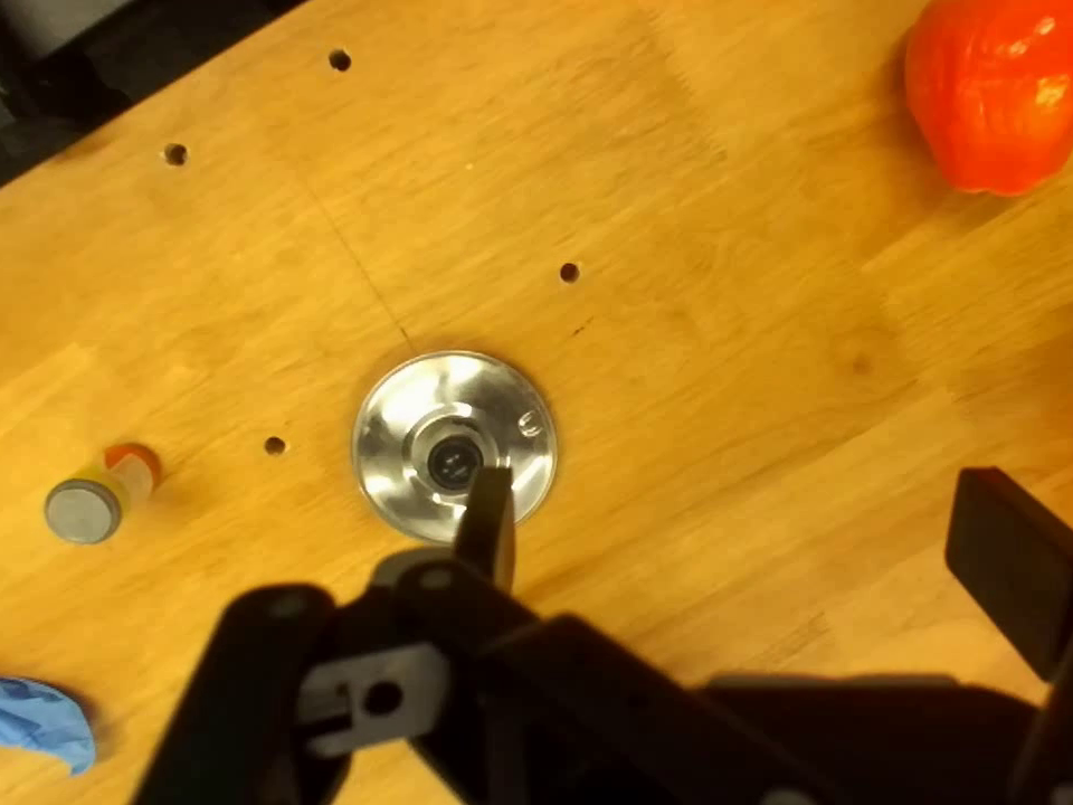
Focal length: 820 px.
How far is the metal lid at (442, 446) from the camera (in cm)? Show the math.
Physical size ≈ 9.4 cm
Edge pixels: (355, 473), (548, 414)
Apparent size = √((548 − 355)² + (473 − 414)²) = 202 px
Depth = focal length × physical size / apparent size = 820 × 9.4 / 202 = 38.2 cm
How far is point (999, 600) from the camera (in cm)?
14.3
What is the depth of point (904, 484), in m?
0.424
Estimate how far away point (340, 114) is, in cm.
35.3
